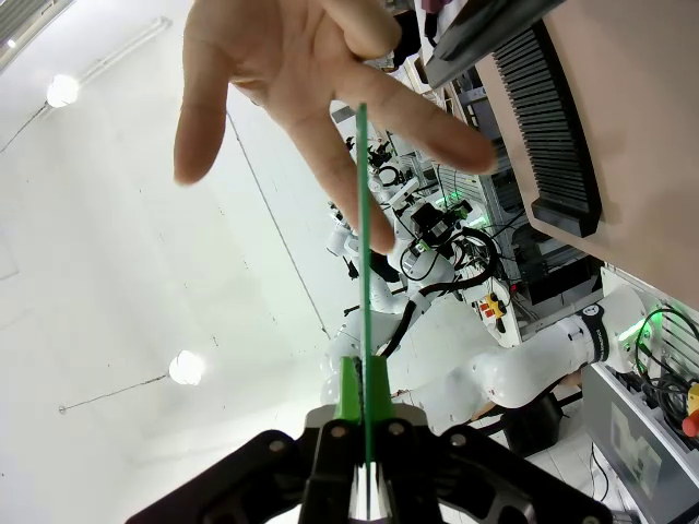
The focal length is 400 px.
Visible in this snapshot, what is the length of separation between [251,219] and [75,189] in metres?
2.41

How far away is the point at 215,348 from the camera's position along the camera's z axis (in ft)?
16.82

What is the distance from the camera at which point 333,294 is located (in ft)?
17.42

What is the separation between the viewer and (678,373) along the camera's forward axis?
0.57 m

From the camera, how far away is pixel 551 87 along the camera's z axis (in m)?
0.47

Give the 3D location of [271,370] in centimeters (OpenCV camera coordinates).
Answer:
(-112.2, 140.1, 539.4)

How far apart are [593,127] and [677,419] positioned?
0.63m

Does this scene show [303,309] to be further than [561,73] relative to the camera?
Yes

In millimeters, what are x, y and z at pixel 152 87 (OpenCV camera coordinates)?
(-2364, -2191, 3937)

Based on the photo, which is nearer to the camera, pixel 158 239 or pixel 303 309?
pixel 158 239

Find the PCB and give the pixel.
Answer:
[363,251]

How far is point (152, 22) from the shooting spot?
3.65 meters

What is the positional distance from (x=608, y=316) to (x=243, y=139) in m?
4.52

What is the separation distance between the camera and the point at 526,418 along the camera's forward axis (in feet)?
8.34

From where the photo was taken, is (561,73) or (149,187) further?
(149,187)

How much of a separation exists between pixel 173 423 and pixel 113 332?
1491 millimetres

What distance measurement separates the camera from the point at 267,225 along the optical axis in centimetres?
482.1

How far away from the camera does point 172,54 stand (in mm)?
3835
